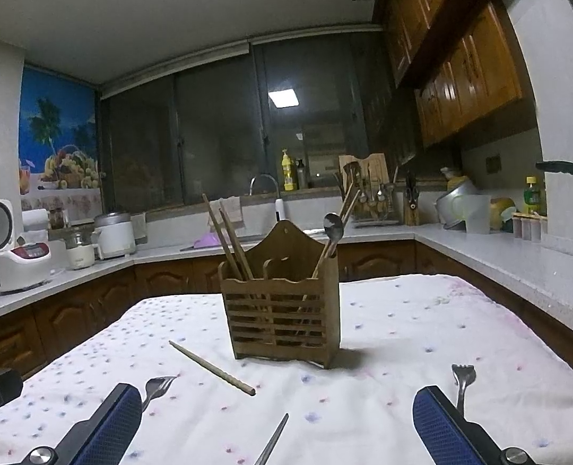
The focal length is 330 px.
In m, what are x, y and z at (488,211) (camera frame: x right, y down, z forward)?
(0.822, -0.122, 1.161)

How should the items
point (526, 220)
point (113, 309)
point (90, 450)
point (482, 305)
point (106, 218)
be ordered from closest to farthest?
point (90, 450) < point (482, 305) < point (526, 220) < point (113, 309) < point (106, 218)

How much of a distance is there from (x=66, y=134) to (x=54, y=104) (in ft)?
0.875

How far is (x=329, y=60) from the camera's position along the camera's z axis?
2.108 meters

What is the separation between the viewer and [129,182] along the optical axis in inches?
93.97

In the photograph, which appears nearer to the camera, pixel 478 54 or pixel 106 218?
pixel 478 54

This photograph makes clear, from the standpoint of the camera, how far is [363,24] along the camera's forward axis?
1.986 m

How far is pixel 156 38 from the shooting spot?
6.183ft

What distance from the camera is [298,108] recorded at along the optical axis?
7.118 feet

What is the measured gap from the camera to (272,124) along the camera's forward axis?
2204 millimetres

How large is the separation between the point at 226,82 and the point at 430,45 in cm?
149.1

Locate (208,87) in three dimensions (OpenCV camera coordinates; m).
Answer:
(-0.569, -1.121, 2.270)

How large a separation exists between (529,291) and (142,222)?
2268mm

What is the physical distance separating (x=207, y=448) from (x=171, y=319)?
1.430 ft

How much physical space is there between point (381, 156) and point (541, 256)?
132.5cm

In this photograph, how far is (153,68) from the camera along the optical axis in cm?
225.4

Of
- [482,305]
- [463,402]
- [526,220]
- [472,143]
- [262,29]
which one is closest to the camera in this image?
[463,402]

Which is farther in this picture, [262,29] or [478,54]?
[262,29]

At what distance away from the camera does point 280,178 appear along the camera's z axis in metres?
2.181

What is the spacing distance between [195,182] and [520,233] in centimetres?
204.1

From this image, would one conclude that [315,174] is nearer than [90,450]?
No

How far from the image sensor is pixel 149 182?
2.364m

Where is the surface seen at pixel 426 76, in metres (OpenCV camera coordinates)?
(0.799, -0.938, 1.620)
